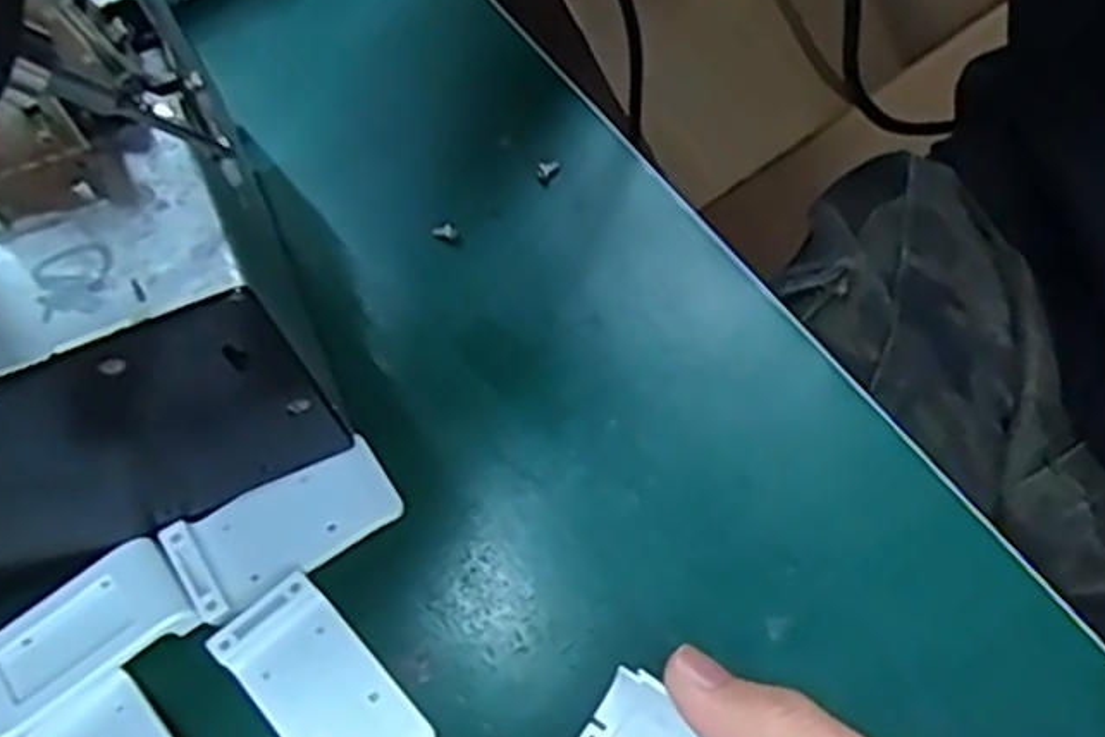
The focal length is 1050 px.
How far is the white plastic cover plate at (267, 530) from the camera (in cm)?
26.5
